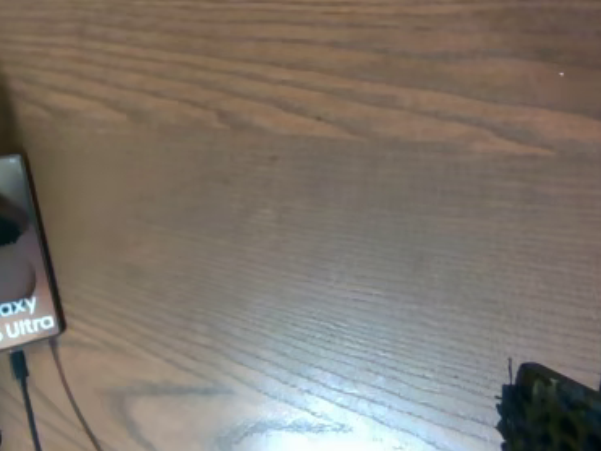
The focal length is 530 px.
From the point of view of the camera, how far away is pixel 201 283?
14.56 inches

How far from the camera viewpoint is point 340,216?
33.8 cm

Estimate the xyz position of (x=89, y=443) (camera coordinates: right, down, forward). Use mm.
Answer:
(-169, 176, 400)

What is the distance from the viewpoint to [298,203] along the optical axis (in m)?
0.35

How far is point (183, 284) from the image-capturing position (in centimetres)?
37.5

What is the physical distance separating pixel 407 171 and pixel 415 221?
0.100 ft

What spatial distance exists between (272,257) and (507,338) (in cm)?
14.5

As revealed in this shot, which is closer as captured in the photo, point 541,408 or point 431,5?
point 541,408

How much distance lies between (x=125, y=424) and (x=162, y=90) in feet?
0.84

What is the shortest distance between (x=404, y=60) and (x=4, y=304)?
1.140ft

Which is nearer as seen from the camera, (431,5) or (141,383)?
(431,5)

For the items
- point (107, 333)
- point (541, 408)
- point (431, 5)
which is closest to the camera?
point (541, 408)

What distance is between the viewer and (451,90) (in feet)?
1.05

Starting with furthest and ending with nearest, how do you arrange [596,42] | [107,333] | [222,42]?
[107,333] → [222,42] → [596,42]

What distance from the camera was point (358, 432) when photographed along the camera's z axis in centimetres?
33.0

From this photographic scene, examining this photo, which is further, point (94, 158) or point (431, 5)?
point (94, 158)

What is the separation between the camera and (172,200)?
380mm

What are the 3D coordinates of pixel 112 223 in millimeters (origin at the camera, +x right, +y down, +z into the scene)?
(-148, -2, 398)

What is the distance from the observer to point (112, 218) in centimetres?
39.8

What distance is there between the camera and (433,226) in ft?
1.05

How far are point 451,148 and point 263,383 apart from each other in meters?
0.19

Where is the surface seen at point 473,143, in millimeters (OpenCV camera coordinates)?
(96, -46, 314)

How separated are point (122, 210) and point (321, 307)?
17.3cm
